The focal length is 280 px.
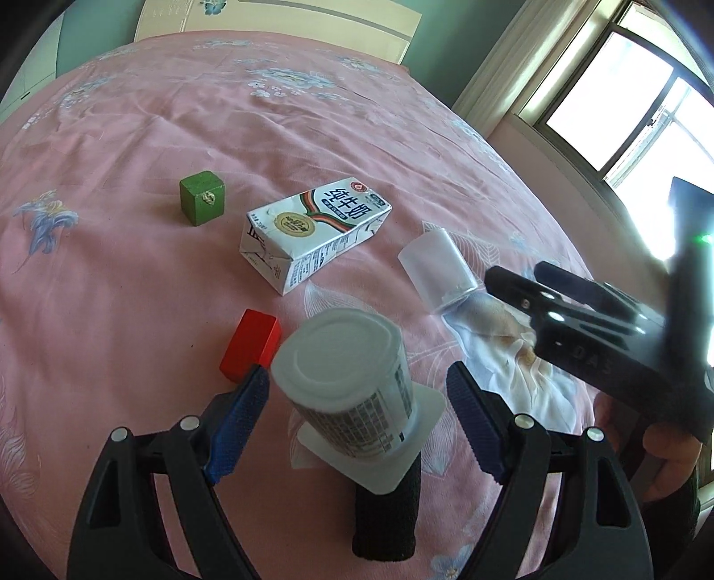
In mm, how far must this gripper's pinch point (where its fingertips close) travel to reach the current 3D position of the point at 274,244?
85

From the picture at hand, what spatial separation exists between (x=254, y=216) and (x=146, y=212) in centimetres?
10.9

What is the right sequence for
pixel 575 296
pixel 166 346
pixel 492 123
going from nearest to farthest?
pixel 166 346
pixel 575 296
pixel 492 123

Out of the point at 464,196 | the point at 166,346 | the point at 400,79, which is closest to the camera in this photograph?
the point at 166,346

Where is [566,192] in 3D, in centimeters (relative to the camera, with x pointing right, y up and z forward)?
(106.4, 53.6, 103.4)

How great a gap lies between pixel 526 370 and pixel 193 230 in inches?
12.61

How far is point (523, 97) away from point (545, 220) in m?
1.376

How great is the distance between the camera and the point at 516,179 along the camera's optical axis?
64.1 cm

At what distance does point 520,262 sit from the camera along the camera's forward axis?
0.308m

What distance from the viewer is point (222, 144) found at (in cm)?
24.8

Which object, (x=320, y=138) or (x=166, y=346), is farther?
(x=320, y=138)

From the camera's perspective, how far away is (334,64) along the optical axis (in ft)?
2.445

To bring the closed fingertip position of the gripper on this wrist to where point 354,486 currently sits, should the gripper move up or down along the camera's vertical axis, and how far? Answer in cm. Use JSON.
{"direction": "down", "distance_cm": 7.0}

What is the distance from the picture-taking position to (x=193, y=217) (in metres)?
0.175

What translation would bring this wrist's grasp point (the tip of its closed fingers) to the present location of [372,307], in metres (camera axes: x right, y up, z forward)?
(0.009, 0.027, 0.066)

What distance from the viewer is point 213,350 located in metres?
0.142

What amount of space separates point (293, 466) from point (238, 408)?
6.4 centimetres

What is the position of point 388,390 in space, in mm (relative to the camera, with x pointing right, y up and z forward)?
(9, -31, 87)

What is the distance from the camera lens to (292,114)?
0.333 meters

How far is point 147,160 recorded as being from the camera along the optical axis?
191mm

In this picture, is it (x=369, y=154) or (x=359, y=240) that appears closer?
(x=359, y=240)

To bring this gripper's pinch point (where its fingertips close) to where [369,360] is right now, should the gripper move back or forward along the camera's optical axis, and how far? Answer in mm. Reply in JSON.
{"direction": "back", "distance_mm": 41}

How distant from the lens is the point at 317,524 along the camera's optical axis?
10.5 cm

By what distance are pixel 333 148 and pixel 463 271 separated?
0.737 ft

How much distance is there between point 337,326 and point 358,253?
13.4 centimetres

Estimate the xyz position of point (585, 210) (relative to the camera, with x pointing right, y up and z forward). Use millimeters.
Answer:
(1100, 418, 943)
